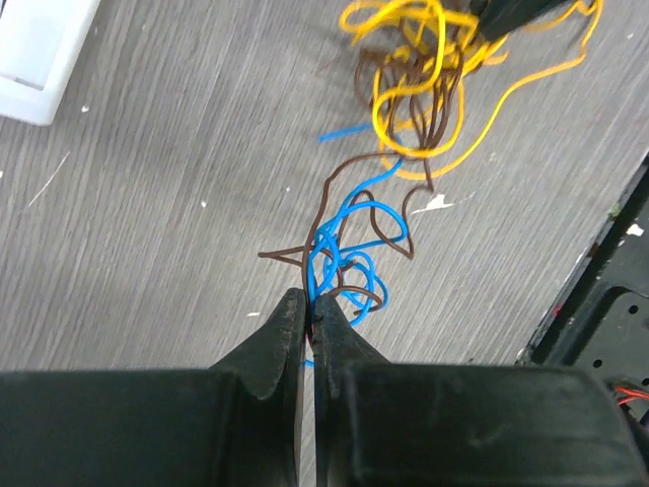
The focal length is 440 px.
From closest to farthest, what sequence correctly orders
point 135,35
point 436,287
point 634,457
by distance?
point 634,457 < point 135,35 < point 436,287

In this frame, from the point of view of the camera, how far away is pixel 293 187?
23.5 cm

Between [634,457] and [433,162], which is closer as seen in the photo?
[634,457]

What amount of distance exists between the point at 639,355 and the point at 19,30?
37.2cm

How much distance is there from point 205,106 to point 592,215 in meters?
0.227

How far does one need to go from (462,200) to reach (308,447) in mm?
186

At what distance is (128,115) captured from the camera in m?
0.215

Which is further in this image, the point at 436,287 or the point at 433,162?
the point at 436,287

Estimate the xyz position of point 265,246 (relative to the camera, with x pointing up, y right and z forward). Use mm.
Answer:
(-1, -33, 243)

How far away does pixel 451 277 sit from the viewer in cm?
26.2

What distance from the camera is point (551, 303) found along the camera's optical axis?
275 mm

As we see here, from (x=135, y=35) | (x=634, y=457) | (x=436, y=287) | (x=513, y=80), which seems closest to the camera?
(x=634, y=457)

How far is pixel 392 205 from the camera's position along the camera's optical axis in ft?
0.801

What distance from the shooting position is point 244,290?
9.83 inches

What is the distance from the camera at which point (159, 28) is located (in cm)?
20.5

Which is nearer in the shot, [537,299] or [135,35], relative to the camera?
[135,35]

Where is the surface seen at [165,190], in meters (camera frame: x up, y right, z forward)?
(0.028, -0.083, 0.228)

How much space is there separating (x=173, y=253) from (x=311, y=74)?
11.9cm

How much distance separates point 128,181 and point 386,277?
0.496ft

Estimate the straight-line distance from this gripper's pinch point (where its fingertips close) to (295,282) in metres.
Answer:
0.104

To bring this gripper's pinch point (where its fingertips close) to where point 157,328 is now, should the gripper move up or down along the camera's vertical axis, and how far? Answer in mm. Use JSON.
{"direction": "down", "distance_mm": 30}

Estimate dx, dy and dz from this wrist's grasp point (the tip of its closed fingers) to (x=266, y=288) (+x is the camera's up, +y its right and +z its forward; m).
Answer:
(-0.007, -0.027, 0.102)

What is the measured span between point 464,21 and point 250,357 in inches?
7.20

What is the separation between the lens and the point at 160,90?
8.41 inches

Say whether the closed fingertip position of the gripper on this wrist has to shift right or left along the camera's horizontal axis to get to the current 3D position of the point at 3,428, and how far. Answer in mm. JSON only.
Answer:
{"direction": "left", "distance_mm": 18}

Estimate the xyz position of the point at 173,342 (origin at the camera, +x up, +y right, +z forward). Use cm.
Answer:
(-5.8, -8.9, 25.5)

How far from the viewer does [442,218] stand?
0.819ft
